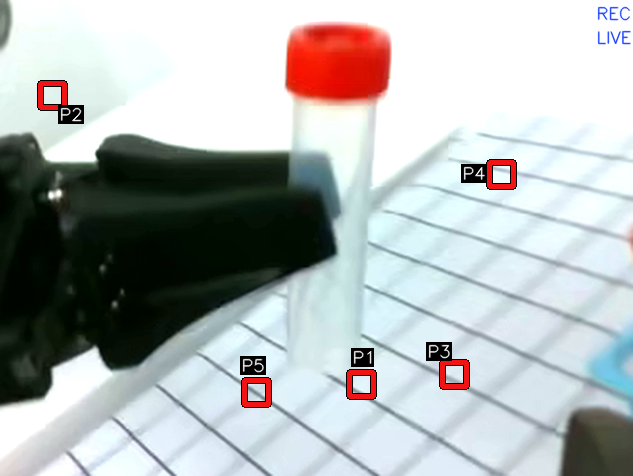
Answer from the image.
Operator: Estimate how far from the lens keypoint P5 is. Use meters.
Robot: 0.719
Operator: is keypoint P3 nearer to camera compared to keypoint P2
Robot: Yes
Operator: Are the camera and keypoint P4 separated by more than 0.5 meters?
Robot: Yes
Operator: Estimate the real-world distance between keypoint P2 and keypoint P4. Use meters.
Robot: 1.031
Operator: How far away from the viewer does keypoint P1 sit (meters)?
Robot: 0.686
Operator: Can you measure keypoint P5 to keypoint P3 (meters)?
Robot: 0.142
